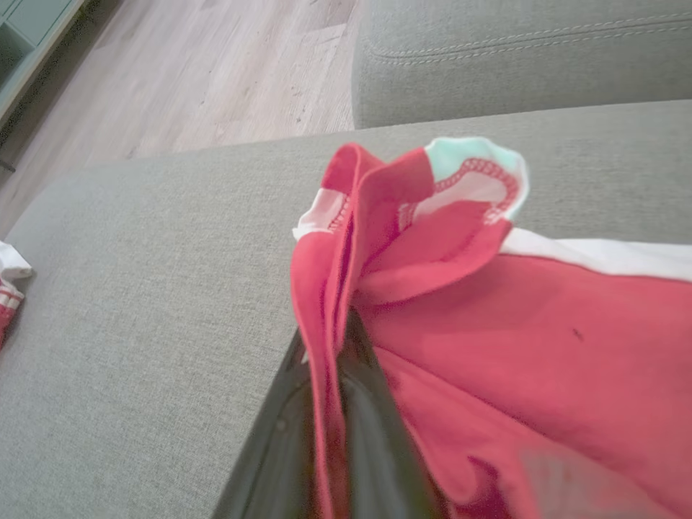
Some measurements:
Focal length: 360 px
(1) Which lies at the greater depth: the spot at (308, 42) or the spot at (108, 339)?
Solution: The spot at (308, 42)
(2) The spot at (574, 237) or the spot at (213, 225), which one's closer?
Solution: The spot at (574, 237)
(3) Please give distance of the spot at (65, 289) from the spot at (372, 101). No need to be exact.
Solution: Roughly 34 centimetres
(4) What's the depth of the spot at (372, 101) in this frame? No need to be exact.
Solution: Roughly 38 centimetres
